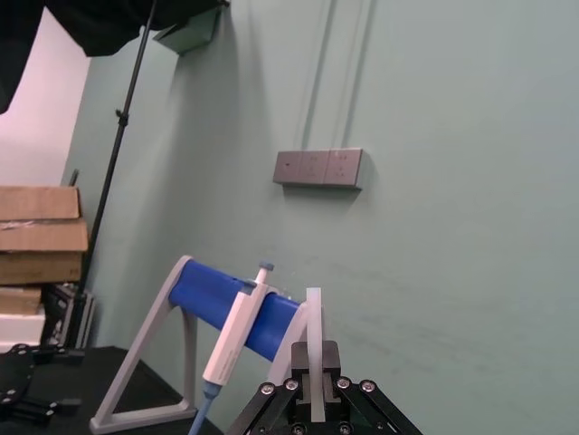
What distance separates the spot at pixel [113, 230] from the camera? 66.7 inches
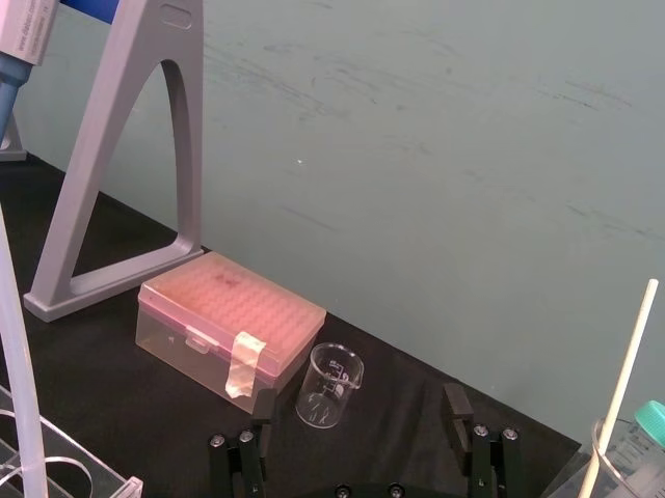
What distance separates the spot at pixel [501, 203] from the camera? 23.4 inches
